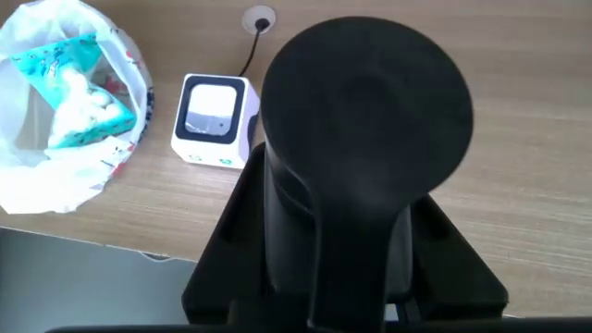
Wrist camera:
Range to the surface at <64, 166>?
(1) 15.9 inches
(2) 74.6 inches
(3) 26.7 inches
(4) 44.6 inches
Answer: 1
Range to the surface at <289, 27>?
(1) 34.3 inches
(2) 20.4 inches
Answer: 2
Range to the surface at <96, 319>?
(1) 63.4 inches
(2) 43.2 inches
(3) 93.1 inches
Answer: 2
